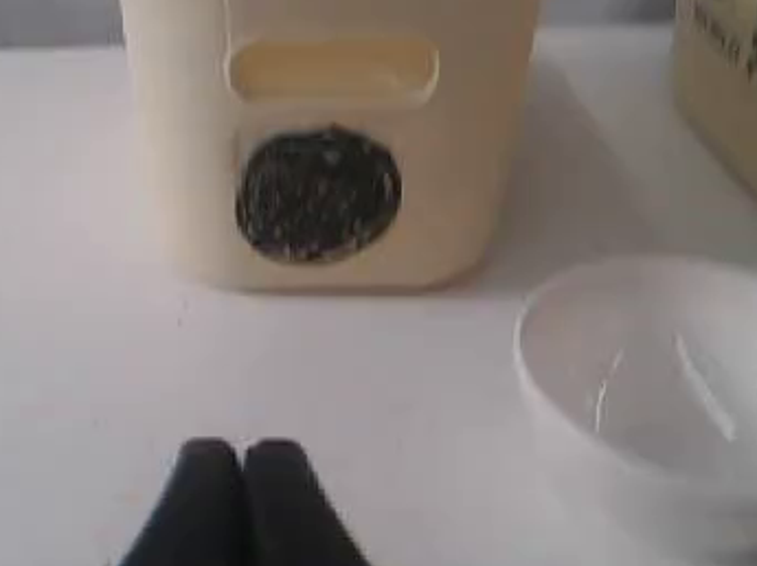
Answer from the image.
the small white bowl near <701, 387> lateral side relative to the gripper = right
forward gap from fingertips along the tool axis to the small white bowl near <701, 387> (cm) = 24.9
